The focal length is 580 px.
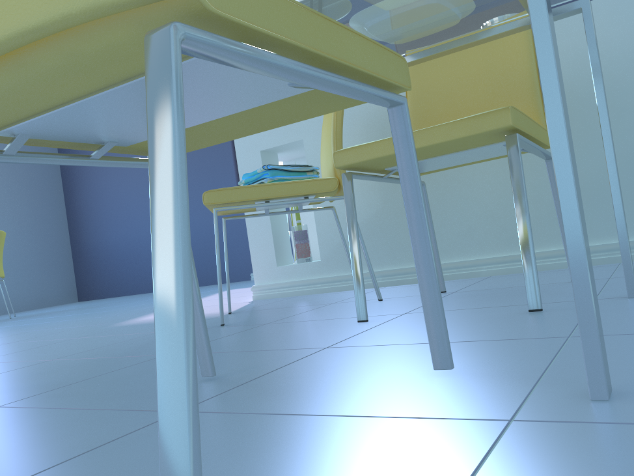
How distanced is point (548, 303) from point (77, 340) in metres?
1.38

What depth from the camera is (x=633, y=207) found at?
1.73m

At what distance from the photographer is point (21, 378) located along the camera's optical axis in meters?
1.16

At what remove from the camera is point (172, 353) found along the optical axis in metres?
0.31

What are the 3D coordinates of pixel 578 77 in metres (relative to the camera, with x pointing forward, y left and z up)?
(1.79, -0.81, 0.49)

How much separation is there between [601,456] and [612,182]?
0.78 meters

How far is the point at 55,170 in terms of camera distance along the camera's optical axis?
651cm

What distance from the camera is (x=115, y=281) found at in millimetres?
6197

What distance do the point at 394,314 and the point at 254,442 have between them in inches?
31.7

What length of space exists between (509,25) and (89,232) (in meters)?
6.00

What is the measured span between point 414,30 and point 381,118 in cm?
97

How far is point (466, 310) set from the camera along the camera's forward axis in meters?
1.21

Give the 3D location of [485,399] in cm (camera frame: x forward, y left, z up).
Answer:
(56, -16, -16)

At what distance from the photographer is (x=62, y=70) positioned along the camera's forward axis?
0.44m

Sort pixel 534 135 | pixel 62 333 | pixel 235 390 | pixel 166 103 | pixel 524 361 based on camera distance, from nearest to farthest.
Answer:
pixel 166 103, pixel 524 361, pixel 235 390, pixel 534 135, pixel 62 333

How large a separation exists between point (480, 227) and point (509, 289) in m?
0.53

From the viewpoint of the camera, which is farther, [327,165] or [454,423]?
[327,165]

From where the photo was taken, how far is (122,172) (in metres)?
6.05

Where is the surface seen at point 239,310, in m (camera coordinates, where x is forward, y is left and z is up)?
(2.03, 0.27, -0.26)

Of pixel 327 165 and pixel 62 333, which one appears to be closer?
pixel 327 165

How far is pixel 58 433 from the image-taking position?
0.67m

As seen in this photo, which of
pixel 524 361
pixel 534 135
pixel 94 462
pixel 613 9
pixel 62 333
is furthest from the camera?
pixel 62 333

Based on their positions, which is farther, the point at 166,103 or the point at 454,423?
the point at 454,423
